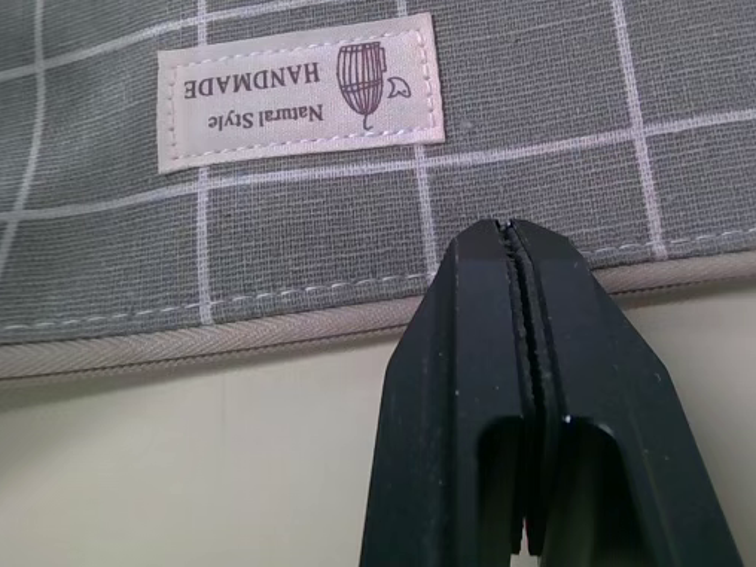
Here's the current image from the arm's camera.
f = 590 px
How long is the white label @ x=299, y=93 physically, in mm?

Roughly 56 mm.

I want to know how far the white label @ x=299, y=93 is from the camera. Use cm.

11.0 cm, roughly.

